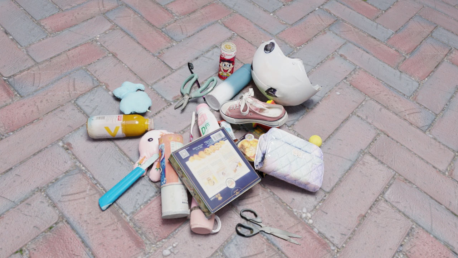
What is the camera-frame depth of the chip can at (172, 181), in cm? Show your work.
Opposite edges: (170, 133), (175, 218)
Actual span across the line of sight ~ 22.5 cm
Span in pixels = sqrt((175 - 170)**2 + (218 - 133)**2) = 85 px
Focal length ~ 330 px
Depth = focal length * actual span / span in pixels = 330 * 22.5 / 85 = 87.4 cm
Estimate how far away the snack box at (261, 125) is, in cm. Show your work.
Opposite edges: (272, 99), (255, 127)
Actual span across the line of sight ~ 10.5 cm
Span in pixels = sqrt((272 - 255)**2 + (127 - 99)**2) = 33 px
Depth = focal length * actual span / span in pixels = 330 * 10.5 / 33 = 105.0 cm
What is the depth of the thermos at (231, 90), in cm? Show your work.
Opposite edges: (207, 103), (251, 65)
Actual span across the line of sight ~ 19.9 cm
Span in pixels = sqrt((251 - 207)**2 + (103 - 65)**2) = 58 px
Depth = focal length * actual span / span in pixels = 330 * 19.9 / 58 = 113.2 cm
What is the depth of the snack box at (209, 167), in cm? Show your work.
Opposite edges: (194, 140), (235, 199)
Actual span across the line of sight ~ 18.6 cm
Span in pixels = sqrt((235 - 194)**2 + (199 - 140)**2) = 72 px
Depth = focal length * actual span / span in pixels = 330 * 18.6 / 72 = 85.3 cm
